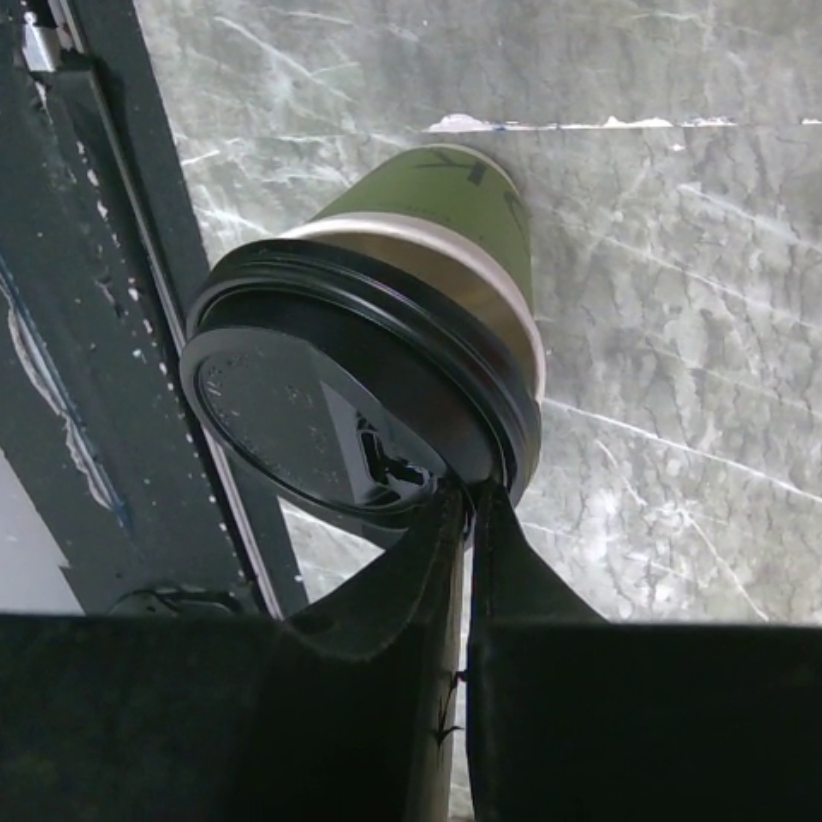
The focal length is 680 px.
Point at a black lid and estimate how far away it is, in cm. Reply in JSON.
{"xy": [345, 381], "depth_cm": 12.9}
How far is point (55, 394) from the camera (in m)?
0.338
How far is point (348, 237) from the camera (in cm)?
15.1
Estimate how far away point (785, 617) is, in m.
0.363
